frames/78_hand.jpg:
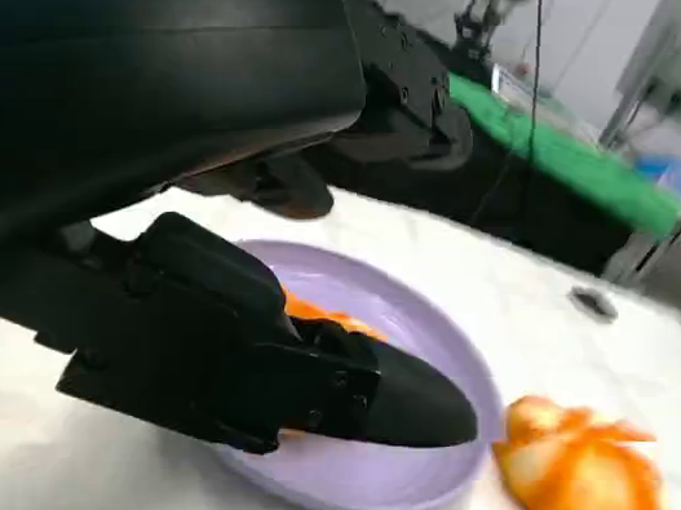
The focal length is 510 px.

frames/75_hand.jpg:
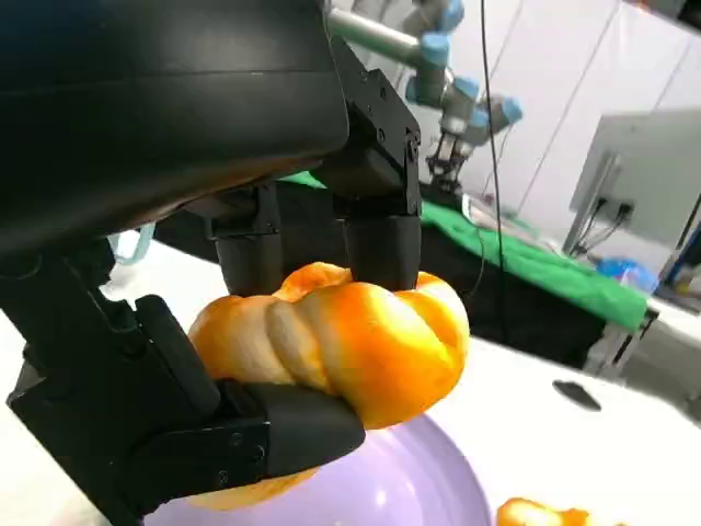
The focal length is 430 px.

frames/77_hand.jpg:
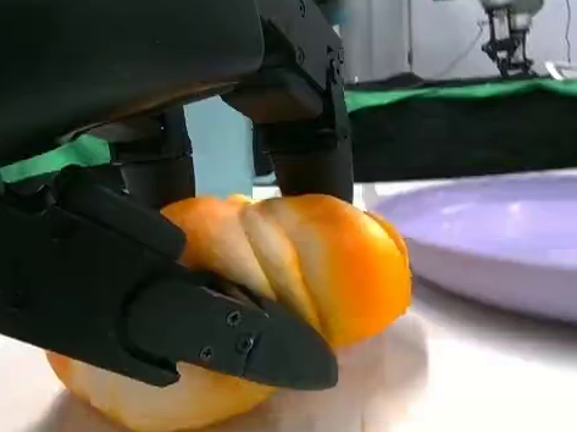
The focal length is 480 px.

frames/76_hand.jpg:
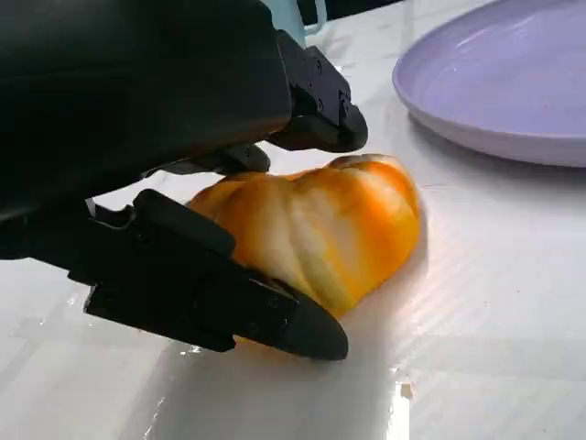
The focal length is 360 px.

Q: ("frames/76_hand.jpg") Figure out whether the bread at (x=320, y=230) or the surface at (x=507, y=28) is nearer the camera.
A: bread at (x=320, y=230)
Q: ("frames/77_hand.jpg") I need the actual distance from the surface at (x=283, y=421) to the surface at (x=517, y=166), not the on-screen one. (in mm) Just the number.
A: 707
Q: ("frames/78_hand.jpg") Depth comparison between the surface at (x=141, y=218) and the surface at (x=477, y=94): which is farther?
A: surface at (x=477, y=94)
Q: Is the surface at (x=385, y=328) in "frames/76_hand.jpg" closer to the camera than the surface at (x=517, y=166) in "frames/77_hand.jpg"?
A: yep
